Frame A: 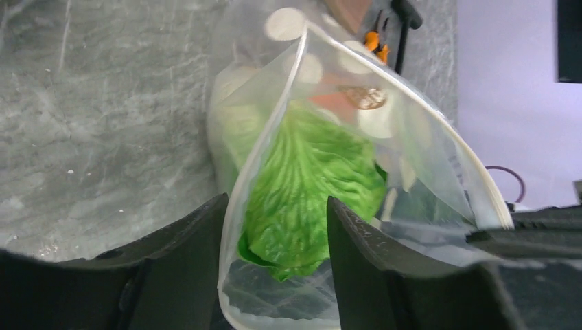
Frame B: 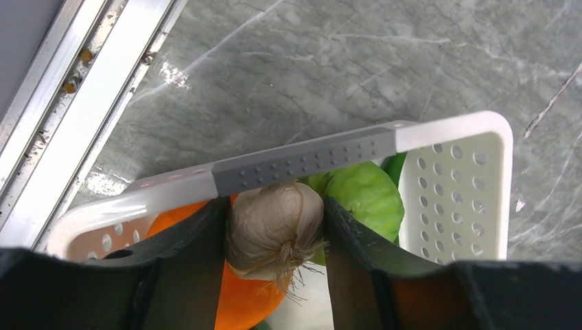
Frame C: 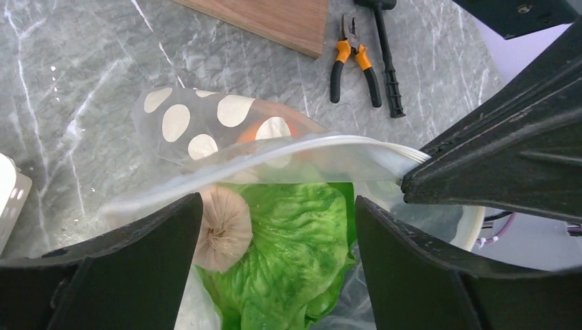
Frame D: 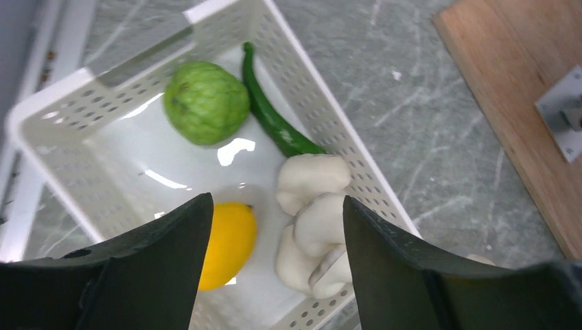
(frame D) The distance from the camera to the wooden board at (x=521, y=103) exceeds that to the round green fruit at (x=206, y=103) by 15.3 cm.
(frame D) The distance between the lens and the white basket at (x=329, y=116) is 26.7 cm.
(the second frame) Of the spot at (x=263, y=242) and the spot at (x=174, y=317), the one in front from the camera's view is the spot at (x=174, y=317).
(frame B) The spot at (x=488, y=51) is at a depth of 22.6 cm.
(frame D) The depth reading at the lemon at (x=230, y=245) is 25.3 cm.
